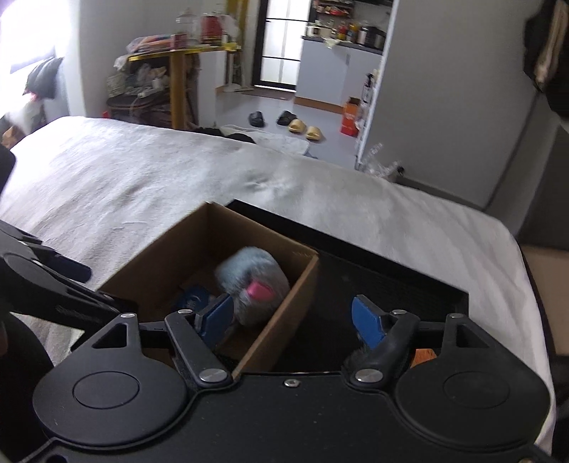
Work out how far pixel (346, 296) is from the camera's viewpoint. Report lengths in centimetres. around 34.4 cm
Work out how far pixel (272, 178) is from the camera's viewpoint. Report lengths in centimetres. around 56.1 cm
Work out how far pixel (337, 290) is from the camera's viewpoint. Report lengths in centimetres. around 35.0 cm
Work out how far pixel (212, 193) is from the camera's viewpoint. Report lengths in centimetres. around 49.2 cm
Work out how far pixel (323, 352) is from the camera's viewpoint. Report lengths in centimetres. around 28.1 cm
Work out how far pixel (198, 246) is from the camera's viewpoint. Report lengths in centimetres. around 31.5 cm
